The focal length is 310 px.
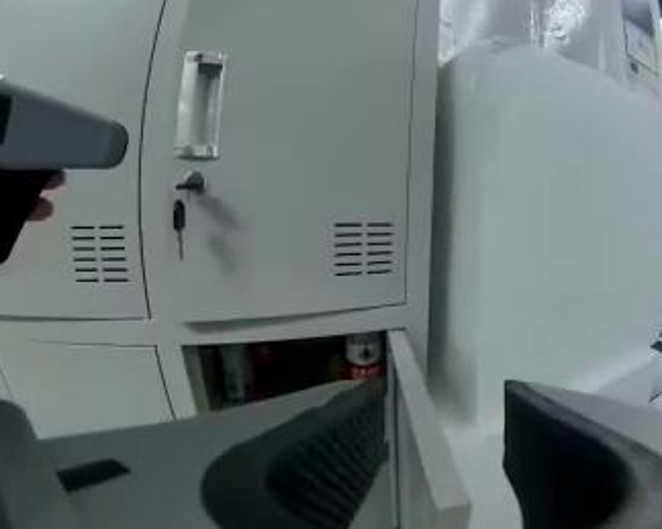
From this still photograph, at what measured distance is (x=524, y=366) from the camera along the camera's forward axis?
1.126 feet

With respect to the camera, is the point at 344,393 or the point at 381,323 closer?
the point at 344,393

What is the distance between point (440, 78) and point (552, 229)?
0.25 m

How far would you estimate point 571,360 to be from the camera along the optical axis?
0.36 metres

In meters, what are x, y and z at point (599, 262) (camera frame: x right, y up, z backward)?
(0.381, -0.006, -0.331)

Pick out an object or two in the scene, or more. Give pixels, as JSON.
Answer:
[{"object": "locker door", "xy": [423, 521]}]

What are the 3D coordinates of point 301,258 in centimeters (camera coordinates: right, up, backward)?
(-3.1, 0.6, -33.8)

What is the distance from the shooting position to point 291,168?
1.042 feet

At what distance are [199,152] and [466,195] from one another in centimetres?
28.7

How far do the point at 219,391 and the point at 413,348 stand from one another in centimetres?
38.0

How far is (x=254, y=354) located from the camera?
24.37 inches

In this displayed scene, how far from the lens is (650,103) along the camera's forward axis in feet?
0.93

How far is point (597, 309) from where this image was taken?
0.35m

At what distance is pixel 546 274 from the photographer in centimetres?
32.1

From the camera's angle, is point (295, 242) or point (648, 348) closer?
point (295, 242)

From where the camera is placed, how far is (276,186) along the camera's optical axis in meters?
0.32

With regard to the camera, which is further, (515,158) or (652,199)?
(652,199)

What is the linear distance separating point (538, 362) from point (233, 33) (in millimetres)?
542
